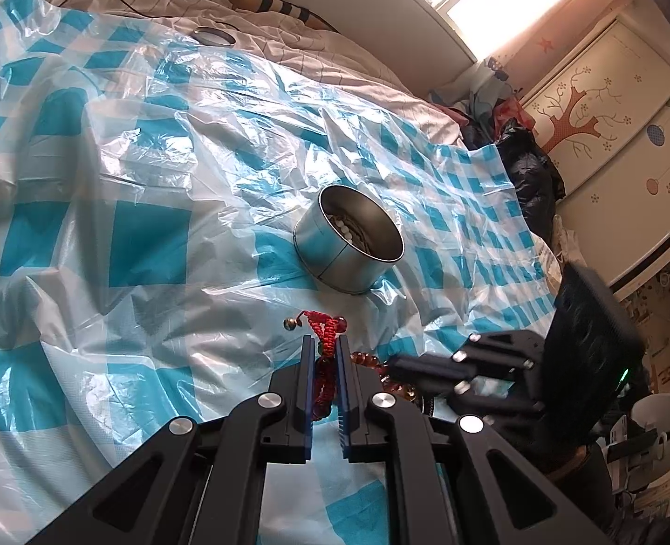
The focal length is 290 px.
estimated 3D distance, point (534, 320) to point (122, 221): 0.765 m
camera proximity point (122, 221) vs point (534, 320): point (122, 221)
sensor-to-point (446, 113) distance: 1.060 m
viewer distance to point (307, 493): 0.128 m
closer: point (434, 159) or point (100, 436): point (100, 436)
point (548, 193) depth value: 0.855 m
